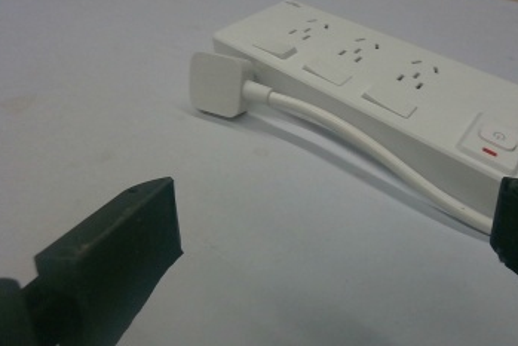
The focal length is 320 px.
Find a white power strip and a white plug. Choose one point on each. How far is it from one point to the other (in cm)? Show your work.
White power strip: pixel (391, 94), depth ≈ 18.7 cm
White plug: pixel (215, 86), depth ≈ 19.4 cm
Difference in the image plane ≈ 10.4 cm
Depth difference = 19.4 − 18.7 = 0.7 cm
Straight-line distance = √(difference in the image plane² + depth difference²) = √(10.4² + 0.7²) = 10.4 cm
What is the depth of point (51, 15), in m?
0.296
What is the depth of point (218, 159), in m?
0.184
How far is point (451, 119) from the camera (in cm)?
17.4
